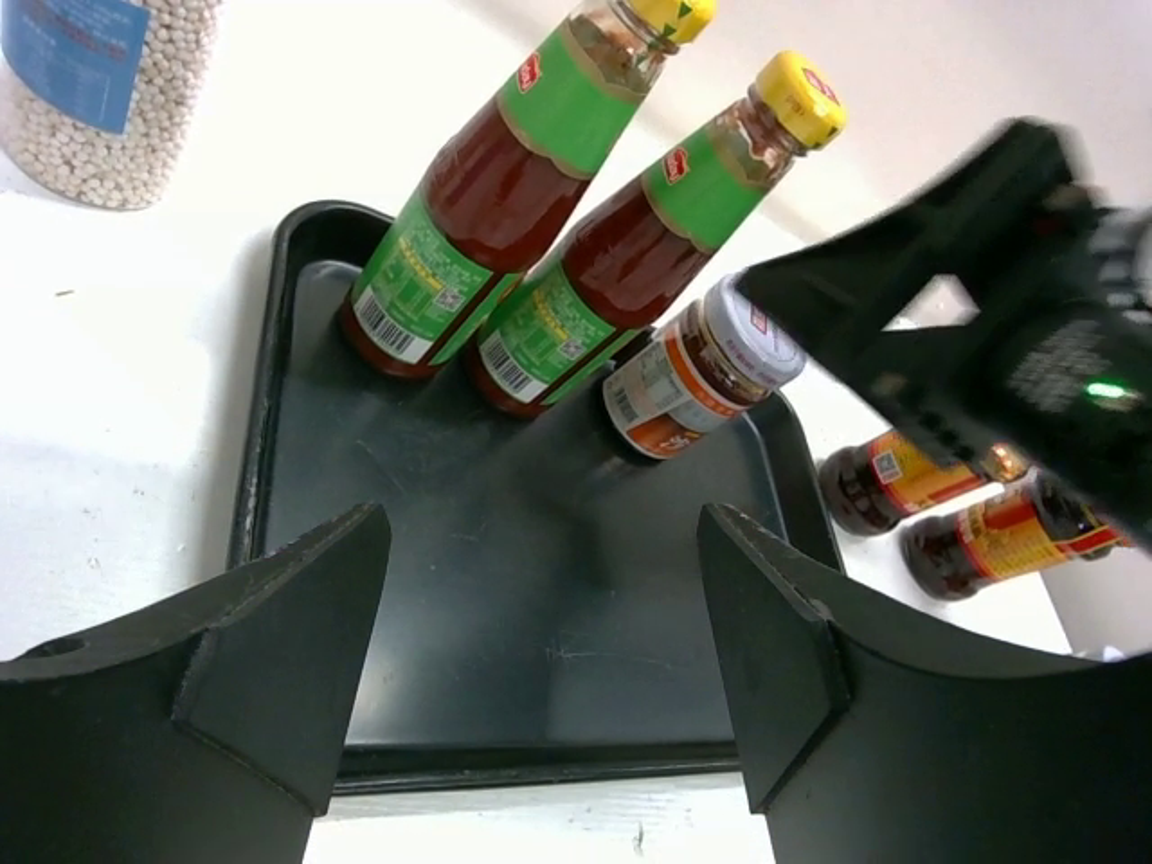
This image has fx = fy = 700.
the yellow-capped bottle @ [625, 261] width estimate (mm) = 44
true length of the yellow-capped bottle @ [625, 261] (mm) = 186
real distance the yellow-capped bottle @ [625, 261] to the black tray @ [542, 648] (mm) = 160
